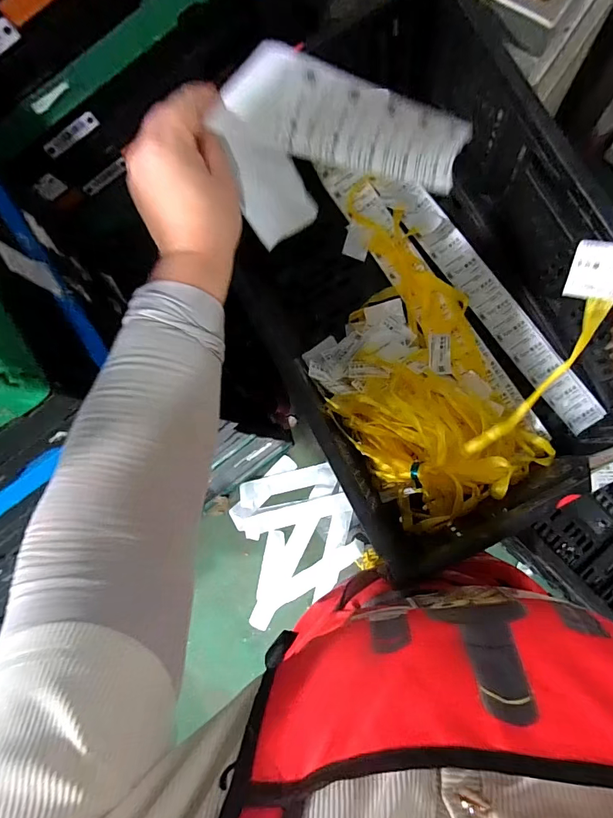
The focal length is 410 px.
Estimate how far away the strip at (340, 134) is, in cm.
35.1
